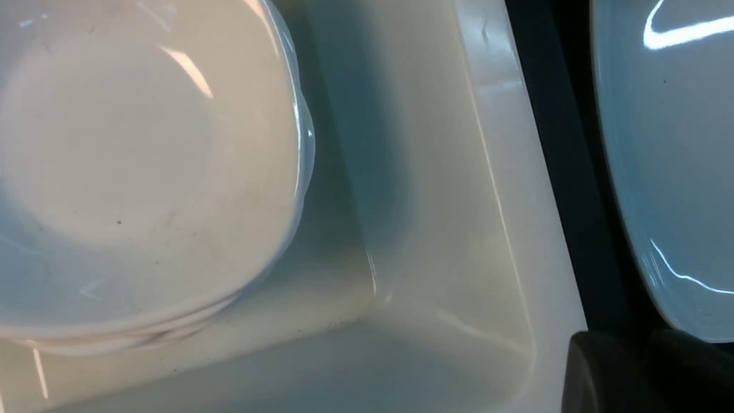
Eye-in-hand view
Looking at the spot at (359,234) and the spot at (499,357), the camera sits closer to the spot at (499,357).
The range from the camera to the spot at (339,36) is 302 mm.
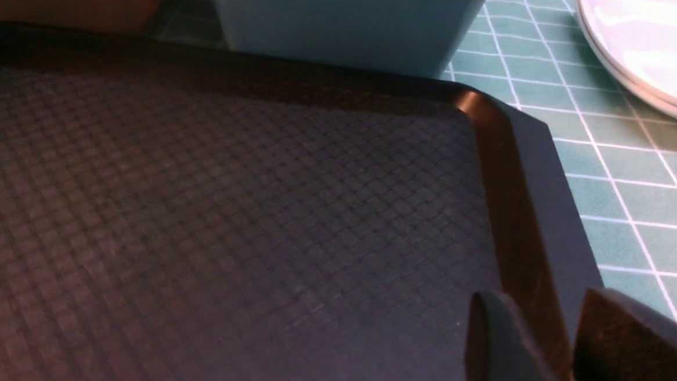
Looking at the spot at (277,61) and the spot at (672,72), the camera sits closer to the spot at (277,61).
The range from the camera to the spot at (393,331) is 245 mm.
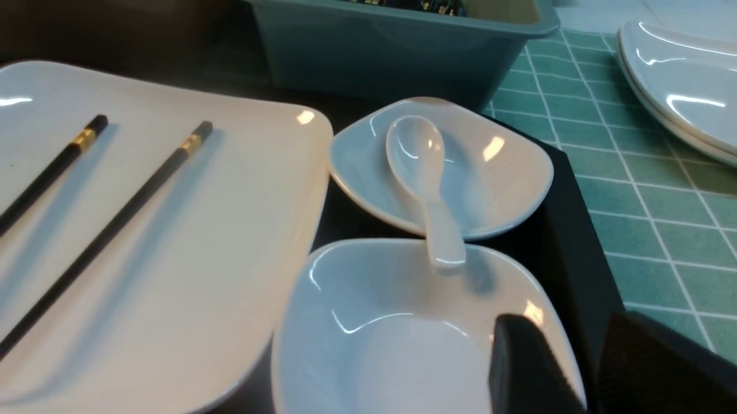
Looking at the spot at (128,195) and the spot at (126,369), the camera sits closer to the spot at (126,369).
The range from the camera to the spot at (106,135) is 337 mm.
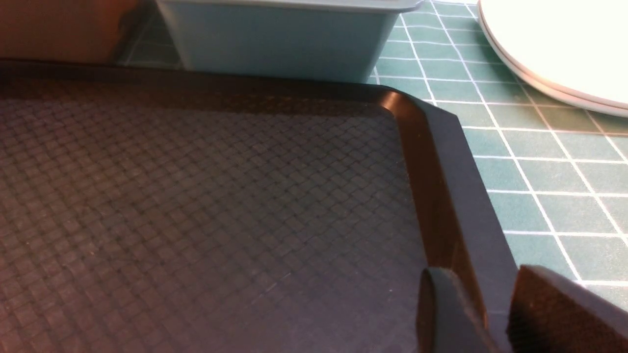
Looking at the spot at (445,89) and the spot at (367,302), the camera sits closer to the spot at (367,302).
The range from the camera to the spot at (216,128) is 349 mm.
